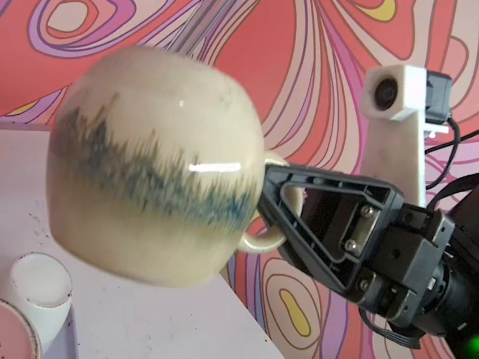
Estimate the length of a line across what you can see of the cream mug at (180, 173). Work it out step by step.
Actual span ≈ 9.3 cm
Endpoints: (50, 136), (259, 196)
Apparent span = √((259 − 50)² + (196 − 136)²) = 217 px
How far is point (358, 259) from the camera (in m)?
0.217
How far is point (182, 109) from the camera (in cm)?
14.3
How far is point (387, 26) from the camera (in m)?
0.638
